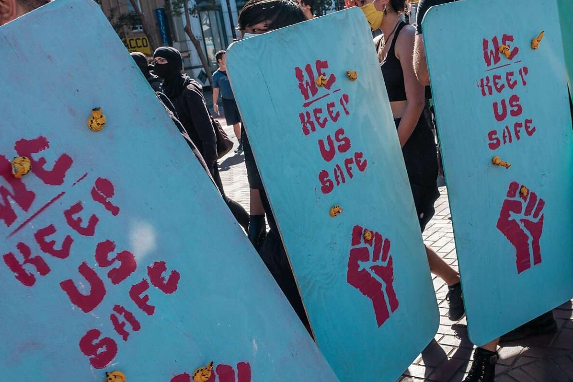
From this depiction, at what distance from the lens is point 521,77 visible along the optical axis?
2467 mm

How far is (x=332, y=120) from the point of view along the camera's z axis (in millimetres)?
2220

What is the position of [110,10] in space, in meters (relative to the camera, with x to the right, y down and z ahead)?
(-8.71, -9.01, 32.42)

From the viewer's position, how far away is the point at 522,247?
2552mm

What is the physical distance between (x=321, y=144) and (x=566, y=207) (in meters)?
1.25

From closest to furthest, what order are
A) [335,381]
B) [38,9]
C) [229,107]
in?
[38,9] → [335,381] → [229,107]

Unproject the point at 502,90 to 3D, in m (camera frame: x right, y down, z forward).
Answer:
(0.86, -0.40, 2.42)

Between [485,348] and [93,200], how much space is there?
1.88m

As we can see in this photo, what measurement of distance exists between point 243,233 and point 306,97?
0.66 metres

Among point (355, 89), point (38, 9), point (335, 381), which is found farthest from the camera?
point (355, 89)

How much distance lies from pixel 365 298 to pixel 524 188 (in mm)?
832

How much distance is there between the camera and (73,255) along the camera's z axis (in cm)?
139

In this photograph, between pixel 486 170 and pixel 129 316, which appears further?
pixel 486 170

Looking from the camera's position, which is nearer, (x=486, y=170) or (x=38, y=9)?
(x=38, y=9)

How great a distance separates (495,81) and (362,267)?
91 cm

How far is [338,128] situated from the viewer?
2235 millimetres

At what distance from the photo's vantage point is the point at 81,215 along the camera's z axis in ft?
4.65

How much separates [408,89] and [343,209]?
111 cm

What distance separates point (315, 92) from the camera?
217 cm

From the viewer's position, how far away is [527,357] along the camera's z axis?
2.95 m

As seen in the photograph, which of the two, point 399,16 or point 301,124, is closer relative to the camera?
point 301,124

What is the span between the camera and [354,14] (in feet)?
7.70

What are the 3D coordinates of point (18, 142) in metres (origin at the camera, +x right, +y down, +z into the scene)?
(-0.54, -0.10, 1.34)
